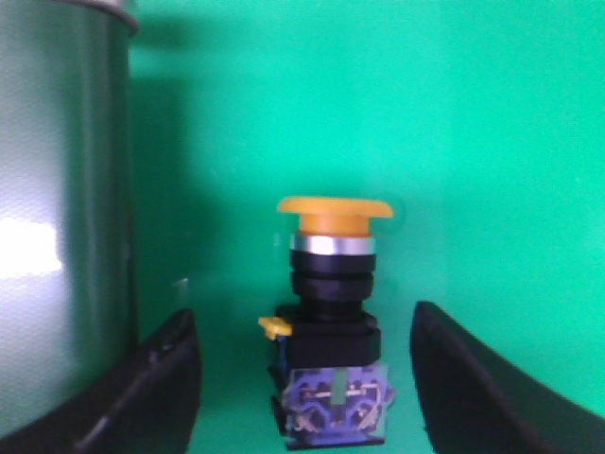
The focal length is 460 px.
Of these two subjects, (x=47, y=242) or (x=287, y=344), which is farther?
(x=287, y=344)

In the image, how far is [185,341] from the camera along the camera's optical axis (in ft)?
0.338

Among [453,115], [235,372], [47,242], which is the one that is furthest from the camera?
[453,115]

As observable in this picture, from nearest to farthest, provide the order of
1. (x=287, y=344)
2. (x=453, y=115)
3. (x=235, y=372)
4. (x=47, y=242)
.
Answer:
(x=47, y=242)
(x=287, y=344)
(x=235, y=372)
(x=453, y=115)

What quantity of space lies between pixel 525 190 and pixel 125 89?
0.532ft

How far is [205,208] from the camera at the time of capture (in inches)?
6.57

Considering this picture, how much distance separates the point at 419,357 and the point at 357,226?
4.9cm

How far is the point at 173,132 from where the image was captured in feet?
0.544

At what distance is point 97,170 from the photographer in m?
0.099

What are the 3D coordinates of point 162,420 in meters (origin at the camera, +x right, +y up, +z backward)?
(-0.026, -0.039, -0.089)

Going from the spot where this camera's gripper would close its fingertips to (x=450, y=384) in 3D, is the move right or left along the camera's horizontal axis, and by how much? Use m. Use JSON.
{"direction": "right", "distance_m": 0.026}

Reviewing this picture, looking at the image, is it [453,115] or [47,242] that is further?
[453,115]

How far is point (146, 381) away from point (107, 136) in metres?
0.052

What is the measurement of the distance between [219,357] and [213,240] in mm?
41

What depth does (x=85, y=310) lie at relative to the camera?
0.096 m

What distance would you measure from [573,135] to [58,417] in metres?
0.213

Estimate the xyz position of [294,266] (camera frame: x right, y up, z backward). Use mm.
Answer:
(-2, -17, -154)

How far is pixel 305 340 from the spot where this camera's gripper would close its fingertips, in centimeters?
2.6

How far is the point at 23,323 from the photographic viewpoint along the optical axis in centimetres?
9.1

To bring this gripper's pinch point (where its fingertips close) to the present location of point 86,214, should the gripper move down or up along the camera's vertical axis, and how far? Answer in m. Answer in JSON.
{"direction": "up", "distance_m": 0.032}

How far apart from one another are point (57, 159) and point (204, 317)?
8.5cm

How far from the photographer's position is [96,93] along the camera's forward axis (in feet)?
0.328

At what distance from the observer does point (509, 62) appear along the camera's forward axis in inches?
7.79

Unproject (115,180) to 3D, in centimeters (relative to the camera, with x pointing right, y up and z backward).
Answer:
(-4.0, 0.8, -10.2)

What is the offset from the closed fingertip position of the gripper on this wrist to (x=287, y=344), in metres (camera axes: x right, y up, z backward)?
(-0.007, -0.008, -0.027)

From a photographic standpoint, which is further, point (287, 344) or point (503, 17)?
point (503, 17)

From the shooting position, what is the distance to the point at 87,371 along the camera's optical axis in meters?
0.096
